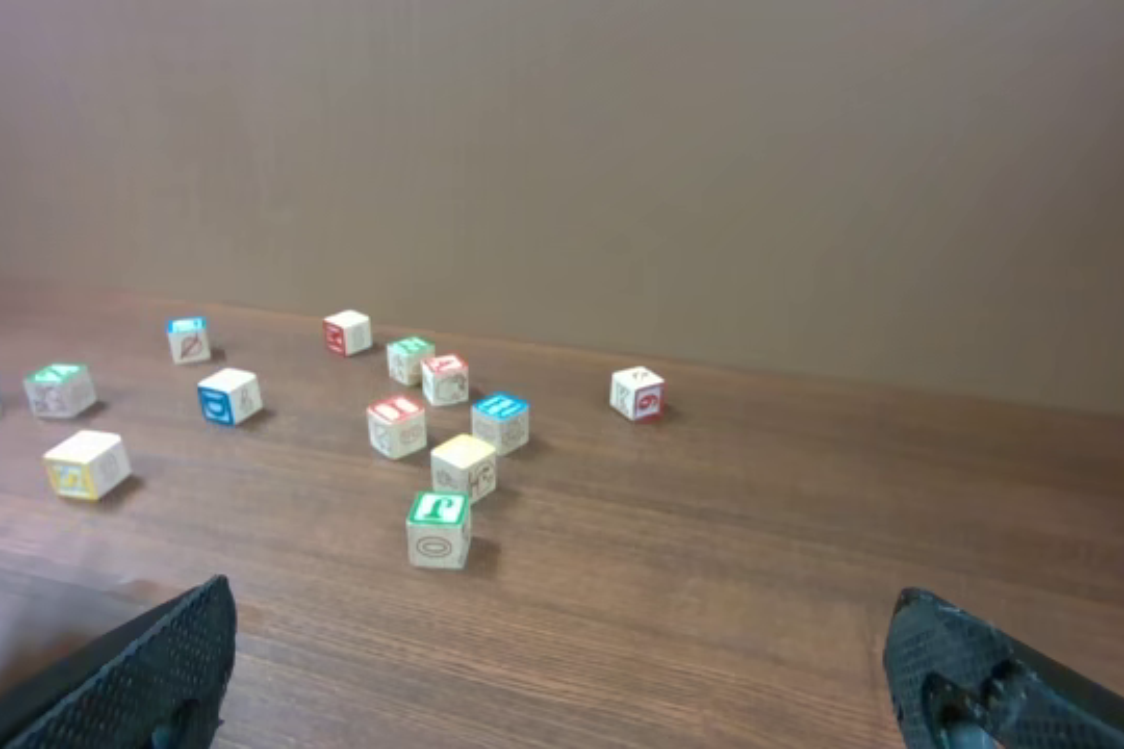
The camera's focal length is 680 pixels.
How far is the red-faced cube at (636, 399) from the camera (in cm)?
52.3
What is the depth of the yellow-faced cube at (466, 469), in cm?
41.0
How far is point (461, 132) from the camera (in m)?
0.591
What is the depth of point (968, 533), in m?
0.409
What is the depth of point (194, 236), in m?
0.702
